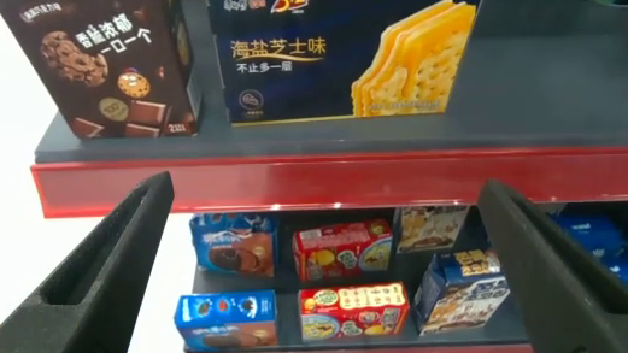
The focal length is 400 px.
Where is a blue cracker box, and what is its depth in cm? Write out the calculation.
Pixel: (226, 321)
Edge pixels: (176, 324), (275, 318)
Size in the image = sqrt((275 - 176)^2 + (324 - 318)^2) = 99 px
Real size: about 13.0 cm
Distance = focal length * real size / size in the image = 400 * 13.0 / 99 = 52.5 cm
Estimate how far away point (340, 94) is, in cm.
26.5
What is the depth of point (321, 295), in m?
0.536
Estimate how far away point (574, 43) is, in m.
0.346
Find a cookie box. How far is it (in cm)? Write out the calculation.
Pixel: (234, 236)
Edge pixels: (194, 245), (275, 245)
Size in the image = 275 - 194 = 81 px
Real size: about 12.9 cm
Distance = focal length * real size / size in the image = 400 * 12.9 / 81 = 63.7 cm
